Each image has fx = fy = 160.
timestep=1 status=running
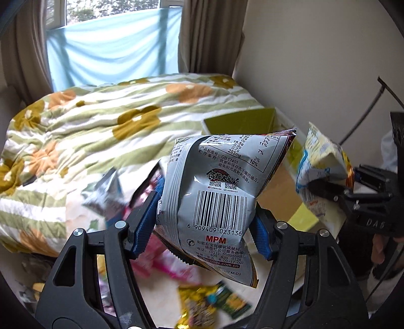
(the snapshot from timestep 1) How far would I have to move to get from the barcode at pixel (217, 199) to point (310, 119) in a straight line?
Approx. 99.7cm.
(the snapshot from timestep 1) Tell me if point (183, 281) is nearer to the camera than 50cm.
Yes.
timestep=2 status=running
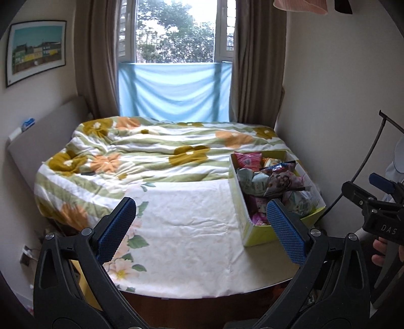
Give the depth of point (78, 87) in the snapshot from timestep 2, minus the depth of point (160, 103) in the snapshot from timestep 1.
33.5cm.
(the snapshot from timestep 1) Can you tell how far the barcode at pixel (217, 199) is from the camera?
Approx. 8.4cm.
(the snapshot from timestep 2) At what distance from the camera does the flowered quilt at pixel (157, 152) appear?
Approx. 109.5cm.
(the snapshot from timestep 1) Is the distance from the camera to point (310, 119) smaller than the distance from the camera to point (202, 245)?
No.
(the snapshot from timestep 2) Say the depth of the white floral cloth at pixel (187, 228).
Approx. 44.3cm.
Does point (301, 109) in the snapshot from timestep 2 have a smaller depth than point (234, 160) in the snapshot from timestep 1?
No.
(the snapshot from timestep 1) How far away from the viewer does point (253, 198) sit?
Approx. 8.5cm.
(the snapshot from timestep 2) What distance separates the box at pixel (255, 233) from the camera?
Approx. 33.1cm.
